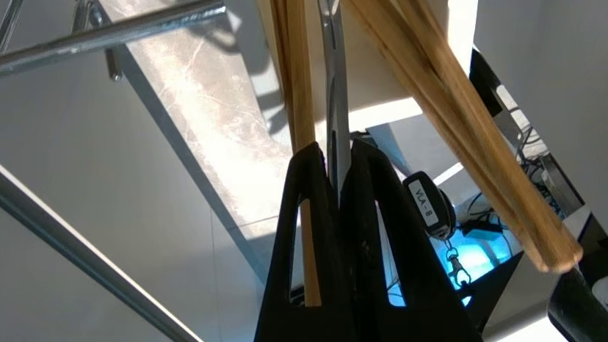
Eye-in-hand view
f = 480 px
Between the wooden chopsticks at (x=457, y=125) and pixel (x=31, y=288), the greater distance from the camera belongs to pixel (x=31, y=288).
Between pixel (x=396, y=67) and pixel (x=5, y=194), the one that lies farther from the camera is pixel (x=5, y=194).
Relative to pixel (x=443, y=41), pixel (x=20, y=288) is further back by 9.1in.
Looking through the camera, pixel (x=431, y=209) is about 16.3in away.
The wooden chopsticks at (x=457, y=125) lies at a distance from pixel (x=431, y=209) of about 10.1in.
